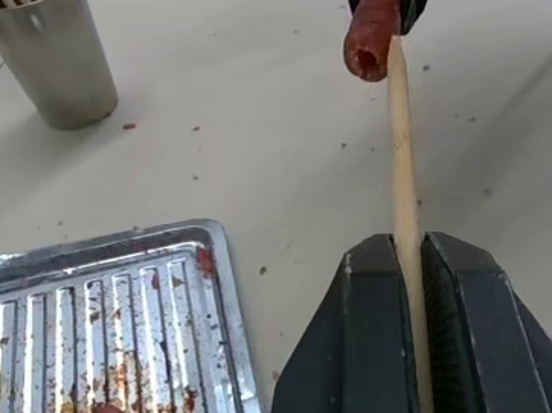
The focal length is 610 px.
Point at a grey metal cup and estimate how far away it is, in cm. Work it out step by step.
Pixel: (48, 40)
Edge pixels: (9, 66), (88, 12)
Apparent size = sqrt((88 - 9)**2 + (66 - 12)**2) = 96 px
Actual size ~ 5.5 cm
Depth = focal length * actual size / apparent size = 610 * 5.5 / 96 = 34.9 cm
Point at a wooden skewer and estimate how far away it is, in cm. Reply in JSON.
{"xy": [403, 159], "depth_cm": 11.3}
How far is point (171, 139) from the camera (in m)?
0.360
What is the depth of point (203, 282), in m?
0.281
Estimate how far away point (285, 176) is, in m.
0.331
